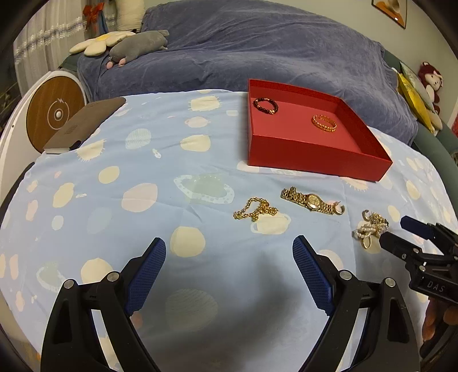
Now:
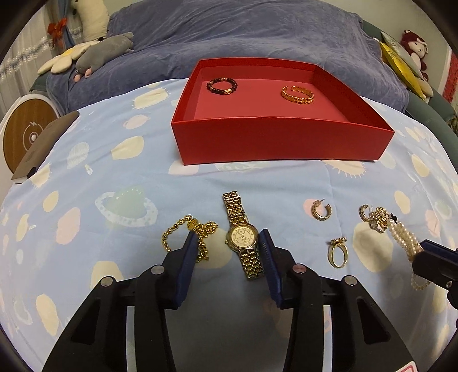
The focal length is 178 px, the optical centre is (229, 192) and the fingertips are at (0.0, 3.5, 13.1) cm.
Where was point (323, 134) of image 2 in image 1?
[344, 159]
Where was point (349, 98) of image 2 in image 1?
[362, 130]
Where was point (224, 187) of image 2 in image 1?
[281, 184]
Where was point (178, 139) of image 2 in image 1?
[253, 147]
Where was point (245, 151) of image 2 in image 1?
[289, 163]
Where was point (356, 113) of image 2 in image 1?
[366, 144]
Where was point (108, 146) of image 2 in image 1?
[174, 138]
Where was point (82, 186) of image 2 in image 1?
[151, 166]
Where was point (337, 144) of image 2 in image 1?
[350, 167]
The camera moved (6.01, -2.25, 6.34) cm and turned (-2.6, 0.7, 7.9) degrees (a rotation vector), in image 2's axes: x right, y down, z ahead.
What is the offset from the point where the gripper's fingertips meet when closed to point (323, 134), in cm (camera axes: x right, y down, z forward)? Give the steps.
Same point in image 1: (344, 159)
Lens distortion: too large to triangulate
Estimated depth ≈ 14.0 cm
Right of the camera ≈ 8.6 cm
Down from the camera ≈ -5.3 cm
Offset = (right, down, depth) - fingertips = (8.6, -5.3, 14.0) - (0.0, 3.5, 13.1) = (8.6, -8.8, 0.9) cm
Would the fingertips close on that exact spot? no
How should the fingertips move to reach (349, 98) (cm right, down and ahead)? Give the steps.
Same point in image 1: (362, 130)
Lens distortion: too large to triangulate
Estimated depth ≈ 19.8 cm
Right of the camera ≈ 18.5 cm
Down from the camera ≈ -14.5 cm
Offset = (right, down, depth) - fingertips = (18.5, -14.5, 19.8) - (0.0, 3.5, 13.1) = (18.5, -18.0, 6.7) cm
Would the fingertips close on that exact spot? no
